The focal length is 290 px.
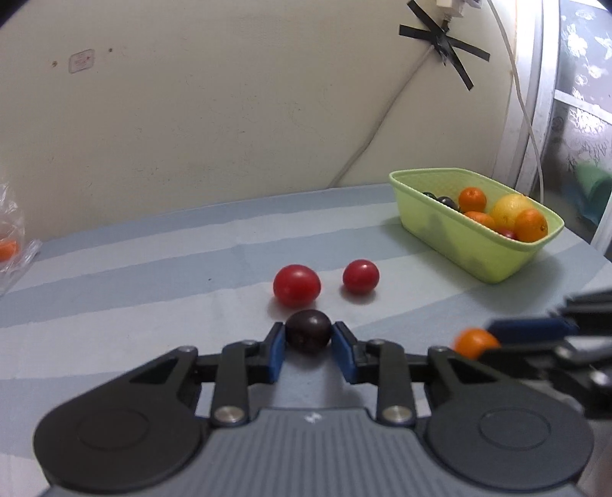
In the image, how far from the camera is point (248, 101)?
0.289m

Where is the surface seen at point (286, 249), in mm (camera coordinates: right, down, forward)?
(-24, -12, 250)

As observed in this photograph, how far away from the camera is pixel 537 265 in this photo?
243mm

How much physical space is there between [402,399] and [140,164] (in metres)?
0.343

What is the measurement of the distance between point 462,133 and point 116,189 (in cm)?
56.3

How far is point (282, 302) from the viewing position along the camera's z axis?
180 millimetres

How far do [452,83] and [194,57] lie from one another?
0.399 meters

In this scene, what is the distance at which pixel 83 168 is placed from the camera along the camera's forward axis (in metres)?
0.240

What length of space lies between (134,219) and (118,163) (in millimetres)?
75

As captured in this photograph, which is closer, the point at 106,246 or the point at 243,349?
the point at 243,349

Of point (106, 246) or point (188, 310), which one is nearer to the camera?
point (188, 310)

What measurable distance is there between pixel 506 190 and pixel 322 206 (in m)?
0.242

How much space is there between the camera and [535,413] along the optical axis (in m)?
0.047

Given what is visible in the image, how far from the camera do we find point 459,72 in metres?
0.360

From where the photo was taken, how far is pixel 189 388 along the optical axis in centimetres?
7.4

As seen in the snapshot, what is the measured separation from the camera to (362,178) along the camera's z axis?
41.9cm

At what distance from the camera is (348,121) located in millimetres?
354

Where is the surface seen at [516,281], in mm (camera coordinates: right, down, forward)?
(191, 18, 219)

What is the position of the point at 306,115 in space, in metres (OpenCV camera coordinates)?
(-0.010, -0.188, 0.327)

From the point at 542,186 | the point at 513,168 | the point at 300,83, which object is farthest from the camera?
the point at 513,168

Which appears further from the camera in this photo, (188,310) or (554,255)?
(554,255)

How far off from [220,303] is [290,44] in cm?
29.9

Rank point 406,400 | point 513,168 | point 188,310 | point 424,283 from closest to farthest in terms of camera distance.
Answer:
point 406,400 < point 188,310 < point 424,283 < point 513,168
